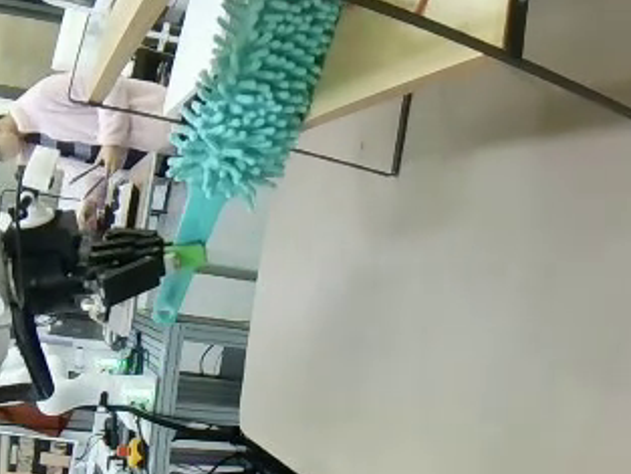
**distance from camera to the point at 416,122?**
78.6 cm

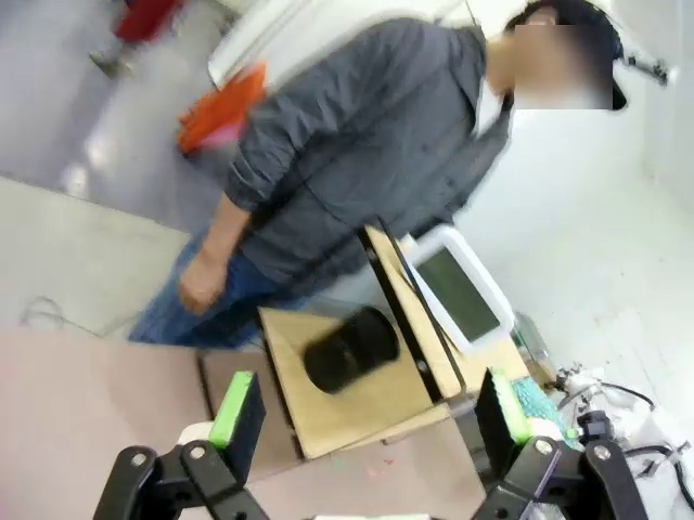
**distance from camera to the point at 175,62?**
283.1 cm

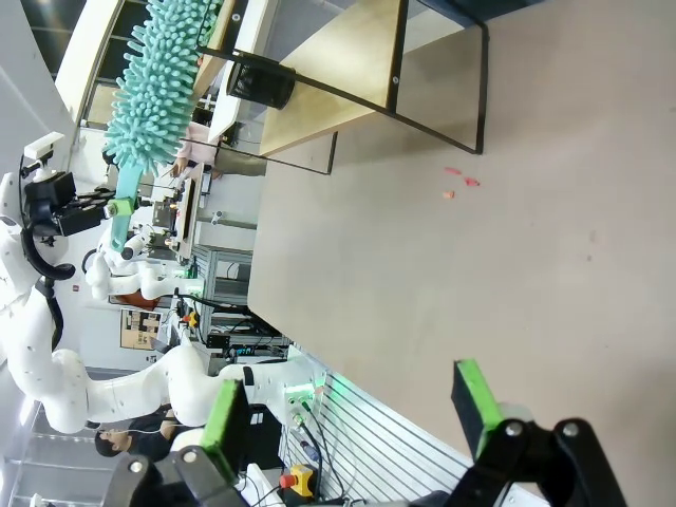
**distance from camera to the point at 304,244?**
85.5 cm

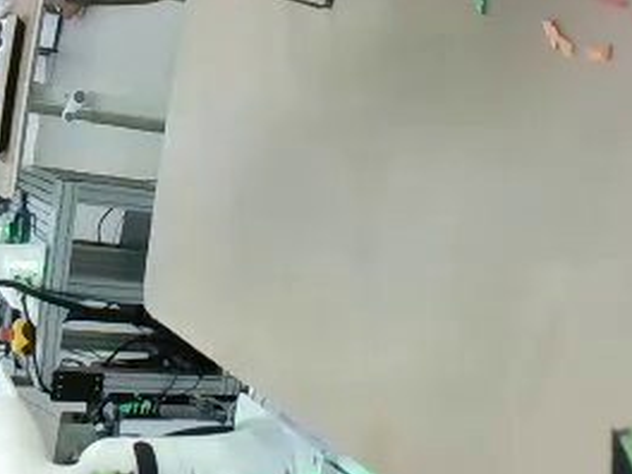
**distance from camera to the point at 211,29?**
104.0 cm

